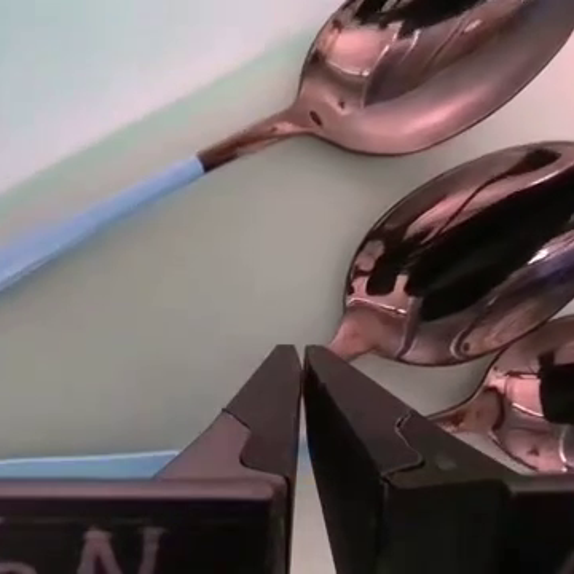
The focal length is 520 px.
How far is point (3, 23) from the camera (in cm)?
12.9
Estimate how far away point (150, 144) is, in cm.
12.6
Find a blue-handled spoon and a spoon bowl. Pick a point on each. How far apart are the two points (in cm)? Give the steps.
Blue-handled spoon: pixel (418, 64), depth ≈ 11.4 cm
Spoon bowl: pixel (485, 249), depth ≈ 11.3 cm
Offset across the image ≈ 4.3 cm
Depth offset = 11.4 - 11.3 = 0.1 cm
Total distance = sqrt(offset across the image^2 + depth offset^2) = sqrt(4.3^2 + 0.1^2) = 4.3 cm
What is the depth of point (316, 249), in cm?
12.8
